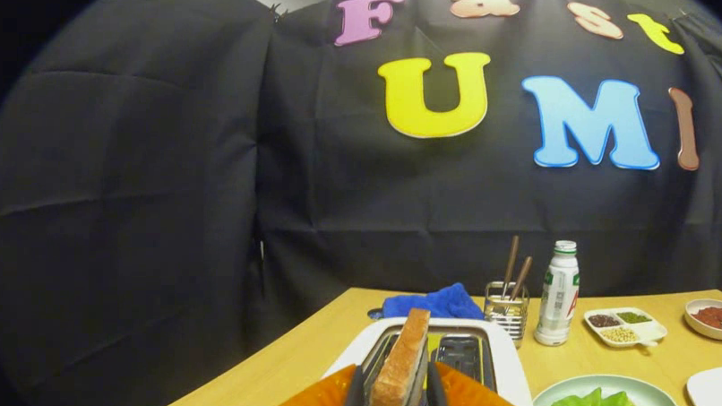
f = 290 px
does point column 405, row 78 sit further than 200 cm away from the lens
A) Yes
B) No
B) No

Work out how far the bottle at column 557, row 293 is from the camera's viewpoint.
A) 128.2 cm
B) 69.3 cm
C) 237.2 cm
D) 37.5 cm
D) 37.5 cm

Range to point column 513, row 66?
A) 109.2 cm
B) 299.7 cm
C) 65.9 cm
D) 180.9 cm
C) 65.9 cm

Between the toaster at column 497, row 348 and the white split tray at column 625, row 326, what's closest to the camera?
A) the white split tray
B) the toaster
B) the toaster

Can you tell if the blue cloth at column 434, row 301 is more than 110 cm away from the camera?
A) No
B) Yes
A) No

